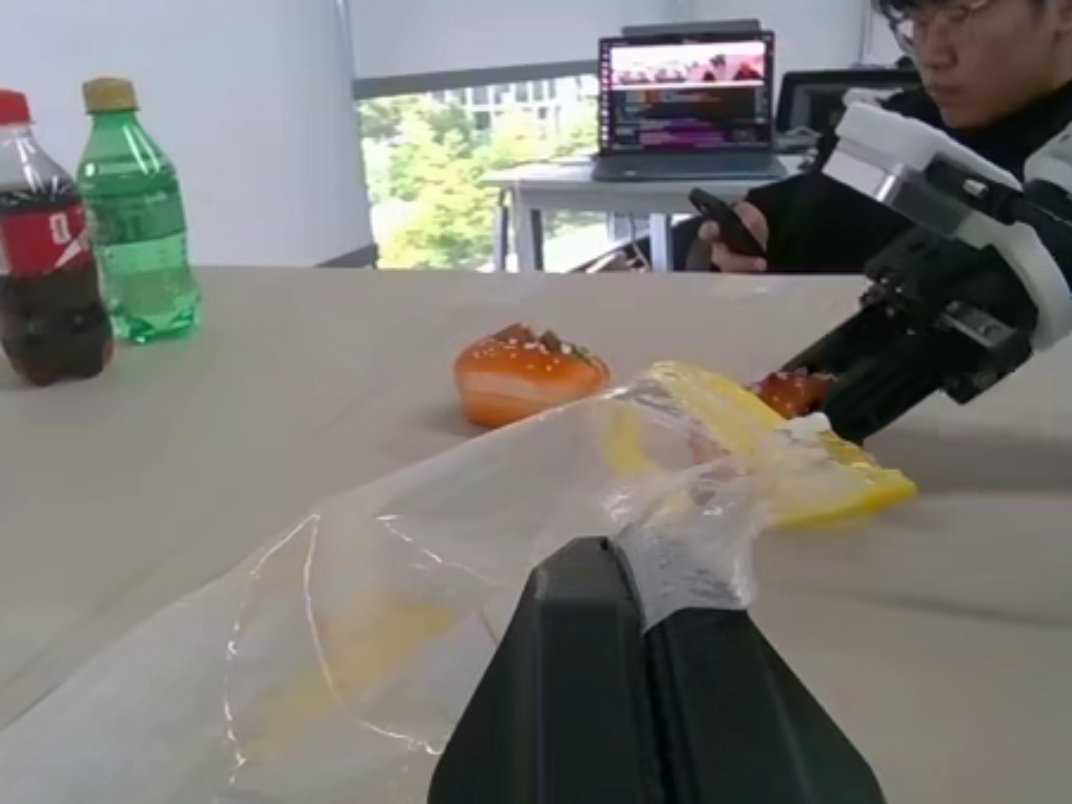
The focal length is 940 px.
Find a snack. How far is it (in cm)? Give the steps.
Pixel: (518, 373)
Opposite edges: (459, 392), (585, 349)
Apparent size = √((585 − 459)² + (392 − 349)²) = 133 px
True size ≈ 6.2 cm
Depth = focal length × true size / apparent size = 940 × 6.2 / 133 = 43.8 cm
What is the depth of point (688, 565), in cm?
8.4
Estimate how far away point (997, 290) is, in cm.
30.4
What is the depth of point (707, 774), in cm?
6.2
